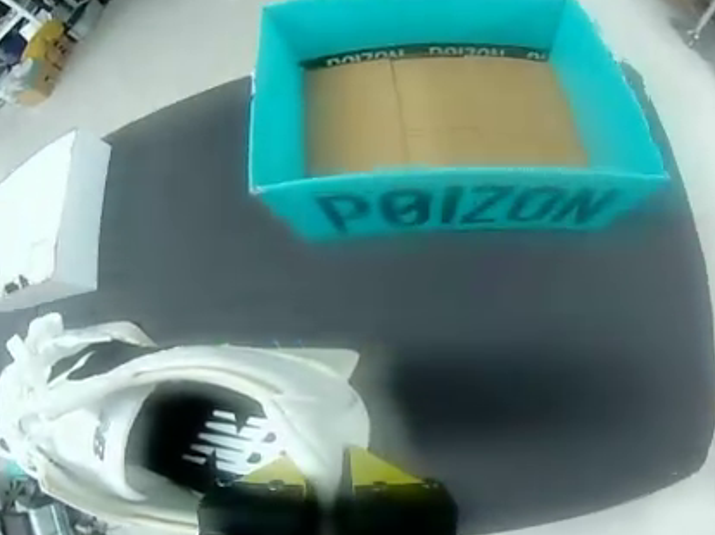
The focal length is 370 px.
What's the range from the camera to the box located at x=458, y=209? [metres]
0.367 metres
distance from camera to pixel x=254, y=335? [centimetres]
44.9 centimetres
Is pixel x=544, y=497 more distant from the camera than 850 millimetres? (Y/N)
N
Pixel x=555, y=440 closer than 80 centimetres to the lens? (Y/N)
Y
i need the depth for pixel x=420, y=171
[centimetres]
29.1 centimetres
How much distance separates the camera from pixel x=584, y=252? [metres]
0.401 metres
